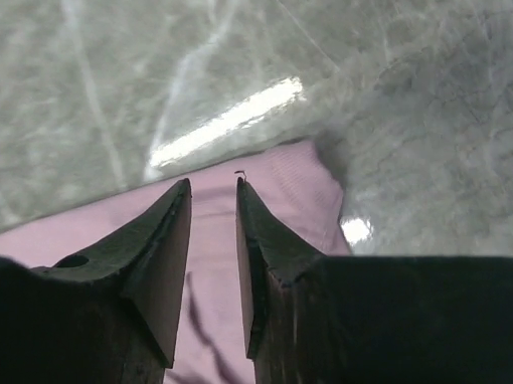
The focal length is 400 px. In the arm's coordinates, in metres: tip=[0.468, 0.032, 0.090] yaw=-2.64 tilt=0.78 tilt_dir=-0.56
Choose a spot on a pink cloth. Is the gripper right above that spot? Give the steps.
Pink cloth: pixel (297, 188)
Going straight down, the gripper lands at: (275, 149)
Offset right in the picture ≈ 0.013 m
Offset up in the picture ≈ -0.020 m
Picture right, in the arm's axes = (cos(yaw), sin(yaw)) = (cos(-2.64), sin(-2.64)) = (-0.877, -0.481)
Picture up, in the arm's axes = (-sin(yaw), cos(yaw)) = (0.481, -0.877)
Move = offset right × picture right + offset up × picture up = 0.013 × (-0.877, -0.481) + (-0.020) × (0.481, -0.877) = (-0.021, 0.011) m
New position = tip + move = (0.468, 0.032) + (-0.021, 0.011) = (0.447, 0.043) m
Distance to move = √((-0.021)² + 0.011²) = 0.024 m
Lined up (within 0.02 m)? 0.024 ≥ 0.02, so no
